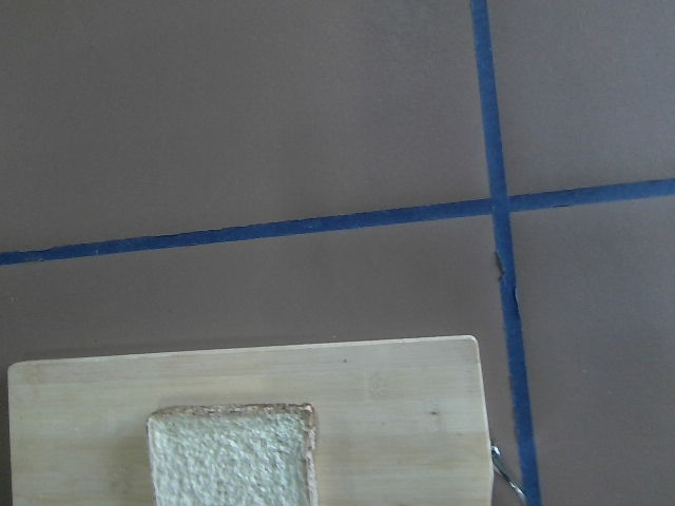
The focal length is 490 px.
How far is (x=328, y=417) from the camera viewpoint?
308mm

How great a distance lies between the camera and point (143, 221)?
1.178ft

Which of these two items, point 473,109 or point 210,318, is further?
point 210,318

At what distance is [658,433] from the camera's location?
0.283m

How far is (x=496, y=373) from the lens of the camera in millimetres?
302

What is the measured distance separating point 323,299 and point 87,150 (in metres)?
0.218

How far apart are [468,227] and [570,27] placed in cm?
14.0

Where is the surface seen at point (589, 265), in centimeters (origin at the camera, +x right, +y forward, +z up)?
(15.2, 29.5, -0.8)

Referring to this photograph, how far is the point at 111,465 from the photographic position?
335 mm

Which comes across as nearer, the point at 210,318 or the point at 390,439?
the point at 390,439

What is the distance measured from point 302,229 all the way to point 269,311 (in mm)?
61

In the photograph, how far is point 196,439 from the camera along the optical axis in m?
0.313

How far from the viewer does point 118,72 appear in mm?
372

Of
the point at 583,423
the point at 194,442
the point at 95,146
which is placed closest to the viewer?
the point at 583,423

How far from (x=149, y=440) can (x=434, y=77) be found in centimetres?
30.1

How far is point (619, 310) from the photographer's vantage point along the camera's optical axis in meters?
0.291

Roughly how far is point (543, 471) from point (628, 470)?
47 millimetres

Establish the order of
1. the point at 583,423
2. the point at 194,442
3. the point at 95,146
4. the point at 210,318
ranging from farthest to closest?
1. the point at 95,146
2. the point at 210,318
3. the point at 194,442
4. the point at 583,423

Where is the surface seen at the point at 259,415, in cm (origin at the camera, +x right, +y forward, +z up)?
(-4.9, 30.6, -10.3)

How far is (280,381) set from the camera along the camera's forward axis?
316 mm

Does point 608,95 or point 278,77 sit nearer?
point 608,95

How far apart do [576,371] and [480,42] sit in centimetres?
21.6

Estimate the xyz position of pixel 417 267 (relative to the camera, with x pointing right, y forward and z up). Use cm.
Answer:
(5.1, 31.6, -1.0)
